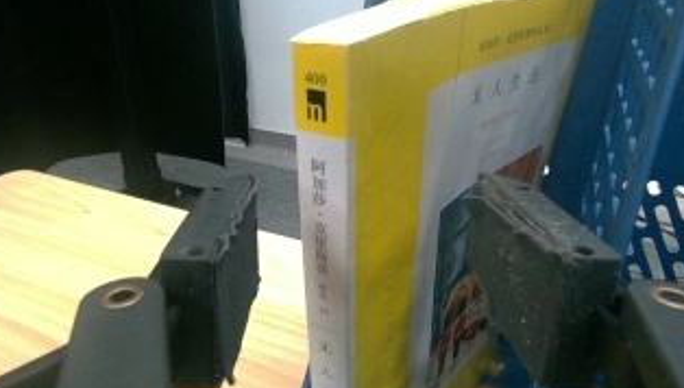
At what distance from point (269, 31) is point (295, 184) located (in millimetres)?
577

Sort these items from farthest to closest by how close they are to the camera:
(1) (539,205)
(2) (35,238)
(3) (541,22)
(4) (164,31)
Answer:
(4) (164,31) > (2) (35,238) > (3) (541,22) > (1) (539,205)

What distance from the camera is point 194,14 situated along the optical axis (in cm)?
127.2

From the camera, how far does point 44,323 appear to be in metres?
0.33

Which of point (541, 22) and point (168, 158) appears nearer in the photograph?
point (541, 22)

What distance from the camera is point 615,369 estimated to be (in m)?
0.07

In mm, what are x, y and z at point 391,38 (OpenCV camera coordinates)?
(11, -35, 107)

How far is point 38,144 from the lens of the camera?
1.33 metres

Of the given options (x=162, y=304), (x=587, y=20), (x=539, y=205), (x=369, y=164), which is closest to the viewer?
(x=162, y=304)

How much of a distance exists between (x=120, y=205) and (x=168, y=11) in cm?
101.4

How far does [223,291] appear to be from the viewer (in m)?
0.07

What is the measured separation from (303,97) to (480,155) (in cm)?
9.2

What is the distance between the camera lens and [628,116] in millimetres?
161

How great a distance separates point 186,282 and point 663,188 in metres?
0.23

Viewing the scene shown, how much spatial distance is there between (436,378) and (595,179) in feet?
0.36

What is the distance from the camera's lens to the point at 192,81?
138.0 centimetres

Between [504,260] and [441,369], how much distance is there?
0.486ft

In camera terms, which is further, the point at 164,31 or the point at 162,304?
the point at 164,31

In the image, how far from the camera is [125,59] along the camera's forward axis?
134.8cm

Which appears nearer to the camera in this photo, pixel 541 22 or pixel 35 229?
pixel 541 22

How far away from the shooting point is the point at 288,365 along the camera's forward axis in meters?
0.30

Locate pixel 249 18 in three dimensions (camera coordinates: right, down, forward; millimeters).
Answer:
(-348, -658, 1747)

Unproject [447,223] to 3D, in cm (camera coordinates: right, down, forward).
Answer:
(3.8, 1.0, 17.1)
